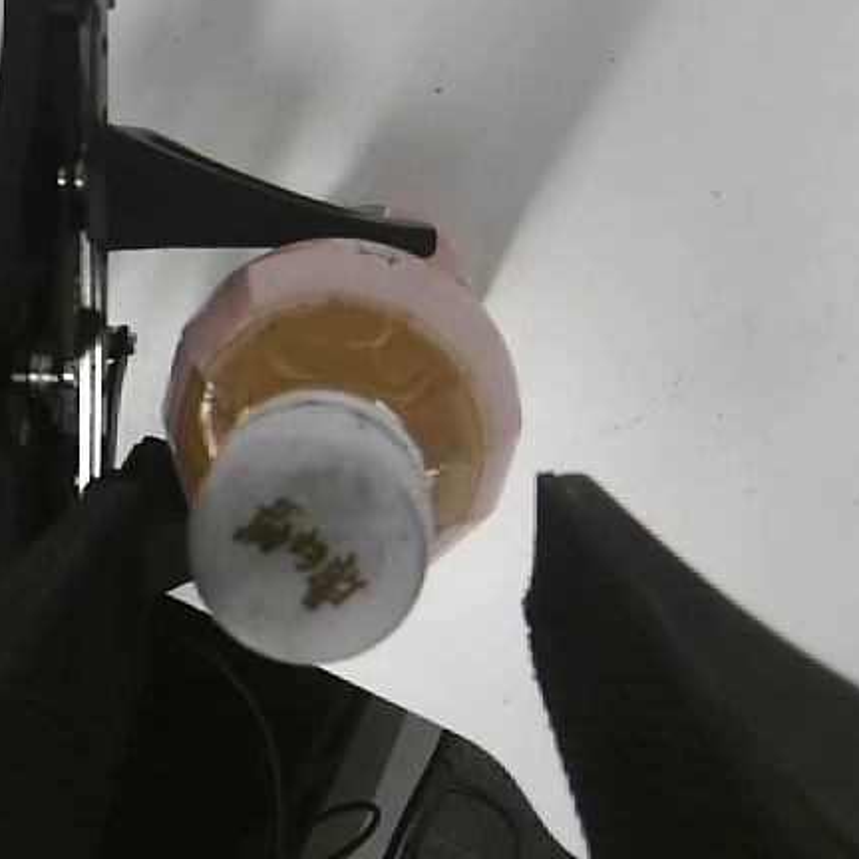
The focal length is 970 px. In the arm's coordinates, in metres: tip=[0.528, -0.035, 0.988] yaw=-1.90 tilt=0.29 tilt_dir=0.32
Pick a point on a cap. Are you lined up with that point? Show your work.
Cap: pixel (307, 525)
Where the gripper would land: (339, 549)
Error right in the picture: about -0.002 m
Error up in the picture: about 0.008 m
Picture right, in the arm's axes = (cos(yaw), sin(yaw)) = (cos(-1.90), sin(-1.90)) = (-0.323, -0.946)
Picture up, in the arm's axes = (-sin(yaw), cos(yaw)) = (0.946, -0.323)
Move = error right * picture right + error up * picture up = -0.002 * (-0.323, -0.946) + 0.008 * (0.946, -0.323) = (0.008, -0.001) m
New position = tip + move = (0.528, -0.035) + (0.008, -0.001) = (0.536, -0.036) m
Length of the move = sqrt(0.008^2 + (-0.001)^2) = 0.008 m
Lined up (within 0.02 m)? 0.008 < 0.02, so yes
